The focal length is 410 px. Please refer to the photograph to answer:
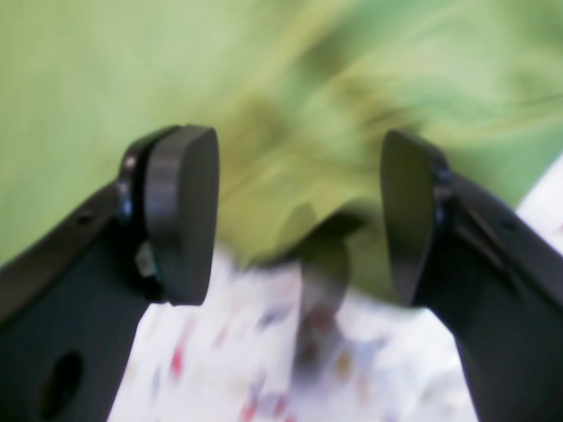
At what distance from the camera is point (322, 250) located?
0.685 feet

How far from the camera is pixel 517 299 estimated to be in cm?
6.5

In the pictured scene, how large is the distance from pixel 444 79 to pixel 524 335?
0.511 feet

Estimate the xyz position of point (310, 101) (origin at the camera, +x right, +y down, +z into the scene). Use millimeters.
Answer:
(15, -57, 208)

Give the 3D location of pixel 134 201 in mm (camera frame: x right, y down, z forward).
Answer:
(-30, -2, 84)

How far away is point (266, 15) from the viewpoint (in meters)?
0.21

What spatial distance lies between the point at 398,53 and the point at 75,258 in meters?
0.18

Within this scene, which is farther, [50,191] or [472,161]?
[50,191]

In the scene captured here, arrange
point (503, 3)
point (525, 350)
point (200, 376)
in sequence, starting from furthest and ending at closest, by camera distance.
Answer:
1. point (200, 376)
2. point (503, 3)
3. point (525, 350)

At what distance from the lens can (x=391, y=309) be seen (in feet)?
0.66

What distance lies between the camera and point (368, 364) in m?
0.20

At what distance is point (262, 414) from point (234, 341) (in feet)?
0.13

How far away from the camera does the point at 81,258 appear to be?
0.07m

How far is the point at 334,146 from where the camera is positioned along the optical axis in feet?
0.68

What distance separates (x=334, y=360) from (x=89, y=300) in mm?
159

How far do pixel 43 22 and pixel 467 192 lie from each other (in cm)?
27.6

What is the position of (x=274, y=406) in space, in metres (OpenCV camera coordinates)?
(-0.003, 0.103, 0.219)

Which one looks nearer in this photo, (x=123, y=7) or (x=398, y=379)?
(x=398, y=379)

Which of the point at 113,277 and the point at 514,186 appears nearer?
the point at 113,277

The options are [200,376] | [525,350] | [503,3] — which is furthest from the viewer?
[200,376]

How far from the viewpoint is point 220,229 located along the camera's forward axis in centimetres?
22.2

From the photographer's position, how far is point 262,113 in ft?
0.71

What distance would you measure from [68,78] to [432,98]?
21.2 centimetres
